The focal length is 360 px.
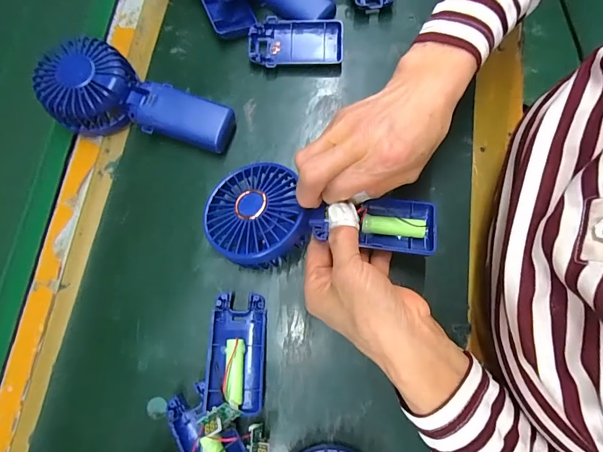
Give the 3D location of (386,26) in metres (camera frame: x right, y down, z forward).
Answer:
(0.090, -0.210, 0.375)

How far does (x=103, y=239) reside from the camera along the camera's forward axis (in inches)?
13.13

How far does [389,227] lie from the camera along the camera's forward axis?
0.27 m

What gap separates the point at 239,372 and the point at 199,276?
9.2 centimetres

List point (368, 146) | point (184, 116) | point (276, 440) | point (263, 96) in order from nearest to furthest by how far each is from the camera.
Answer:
1. point (368, 146)
2. point (276, 440)
3. point (184, 116)
4. point (263, 96)

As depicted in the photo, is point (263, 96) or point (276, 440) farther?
point (263, 96)

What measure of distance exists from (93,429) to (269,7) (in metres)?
0.43

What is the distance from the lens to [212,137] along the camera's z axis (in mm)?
326

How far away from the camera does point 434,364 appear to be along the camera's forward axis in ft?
0.71

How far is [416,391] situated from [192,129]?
27.5 centimetres

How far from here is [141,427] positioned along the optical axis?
296 mm

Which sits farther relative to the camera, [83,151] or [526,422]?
[83,151]

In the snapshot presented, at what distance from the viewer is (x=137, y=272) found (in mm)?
326

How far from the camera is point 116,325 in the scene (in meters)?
0.31

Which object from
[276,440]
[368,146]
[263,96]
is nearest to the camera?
[368,146]

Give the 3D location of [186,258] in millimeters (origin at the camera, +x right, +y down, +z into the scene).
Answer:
(-105, 30, 327)

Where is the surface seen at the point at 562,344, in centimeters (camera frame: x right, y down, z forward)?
(13.9, 6.4, 19.1)

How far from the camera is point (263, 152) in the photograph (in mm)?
348

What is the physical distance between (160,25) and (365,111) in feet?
0.93

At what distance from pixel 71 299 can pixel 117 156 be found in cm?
13.9

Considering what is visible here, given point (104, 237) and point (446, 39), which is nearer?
point (446, 39)

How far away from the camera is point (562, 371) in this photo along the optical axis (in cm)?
18.8

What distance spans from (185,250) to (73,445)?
7.11 inches
